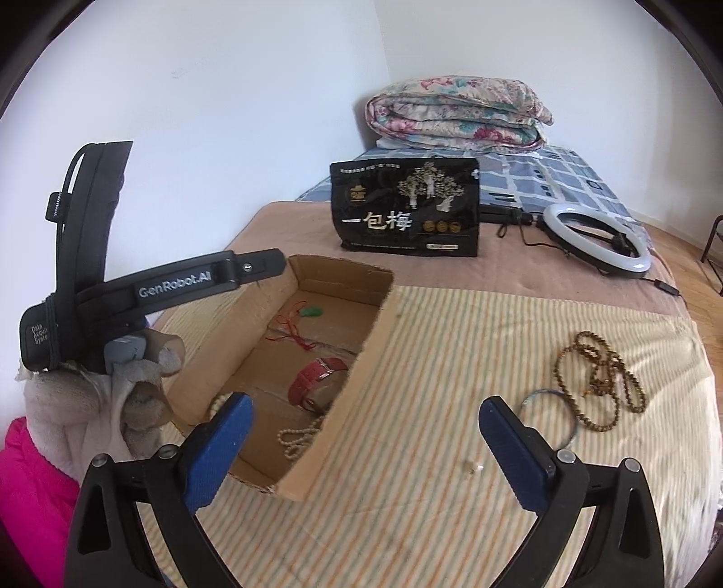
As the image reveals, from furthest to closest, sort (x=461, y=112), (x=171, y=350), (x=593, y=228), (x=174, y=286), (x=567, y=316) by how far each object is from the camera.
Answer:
(x=461, y=112)
(x=593, y=228)
(x=567, y=316)
(x=171, y=350)
(x=174, y=286)

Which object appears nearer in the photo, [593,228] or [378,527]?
[378,527]

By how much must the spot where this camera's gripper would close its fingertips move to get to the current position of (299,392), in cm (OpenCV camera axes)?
(-5.7, 3.2, 10.3)

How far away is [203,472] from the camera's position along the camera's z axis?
0.065 m

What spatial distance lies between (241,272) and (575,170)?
120.1 cm

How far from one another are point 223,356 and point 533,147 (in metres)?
1.193

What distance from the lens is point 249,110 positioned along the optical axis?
1.674ft

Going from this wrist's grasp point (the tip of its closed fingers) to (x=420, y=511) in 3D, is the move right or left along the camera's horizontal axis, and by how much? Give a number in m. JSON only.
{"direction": "right", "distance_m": 0.047}

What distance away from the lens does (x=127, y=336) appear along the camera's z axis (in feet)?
0.371

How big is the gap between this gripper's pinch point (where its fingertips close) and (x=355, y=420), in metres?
0.145

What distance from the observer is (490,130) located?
0.817 meters

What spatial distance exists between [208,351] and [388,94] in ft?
3.521

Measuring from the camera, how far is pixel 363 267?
32.4cm

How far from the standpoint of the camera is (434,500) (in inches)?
7.53

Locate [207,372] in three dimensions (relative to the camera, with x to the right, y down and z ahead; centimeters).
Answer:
(-18.1, 6.8, 28.1)

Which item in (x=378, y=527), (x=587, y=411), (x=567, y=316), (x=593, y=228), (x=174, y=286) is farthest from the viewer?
(x=593, y=228)

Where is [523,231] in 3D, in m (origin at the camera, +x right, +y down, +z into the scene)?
(0.298, -0.153, 0.438)

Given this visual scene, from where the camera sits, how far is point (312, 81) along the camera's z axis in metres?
0.661

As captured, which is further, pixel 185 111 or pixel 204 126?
pixel 204 126

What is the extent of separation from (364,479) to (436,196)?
1.229 ft

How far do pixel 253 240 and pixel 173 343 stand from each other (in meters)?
0.467

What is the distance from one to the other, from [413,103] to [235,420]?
1.163 metres

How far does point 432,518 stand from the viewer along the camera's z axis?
0.181 meters

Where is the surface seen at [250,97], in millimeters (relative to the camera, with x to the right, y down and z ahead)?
(-283, -541, 496)

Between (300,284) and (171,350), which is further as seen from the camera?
(300,284)

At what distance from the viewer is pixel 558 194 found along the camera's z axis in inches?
22.87

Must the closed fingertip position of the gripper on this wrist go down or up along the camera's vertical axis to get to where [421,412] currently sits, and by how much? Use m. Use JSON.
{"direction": "down", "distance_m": 0.057}
